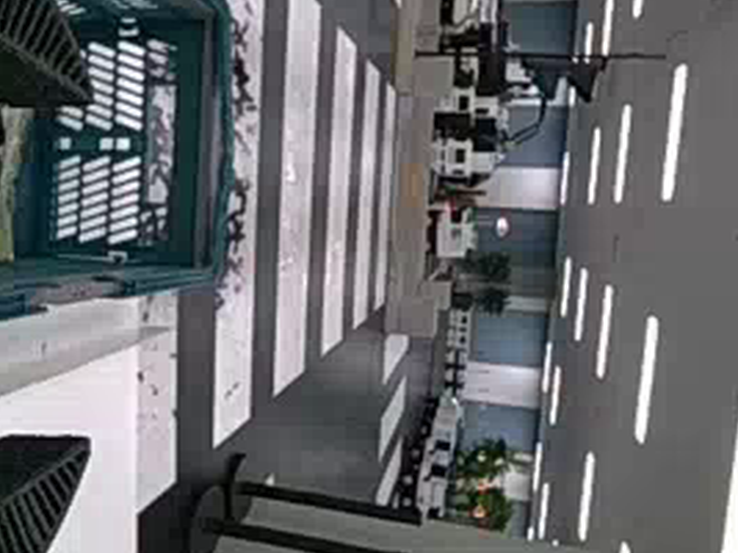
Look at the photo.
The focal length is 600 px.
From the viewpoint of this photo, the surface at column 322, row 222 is 3.97 m away.
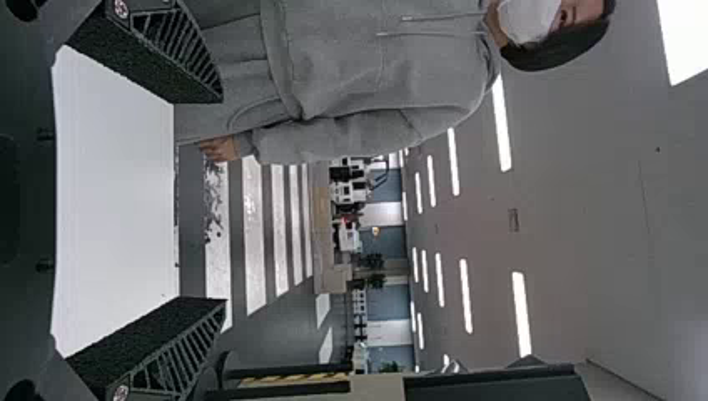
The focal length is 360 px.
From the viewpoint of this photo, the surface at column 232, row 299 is 2.75 m away.
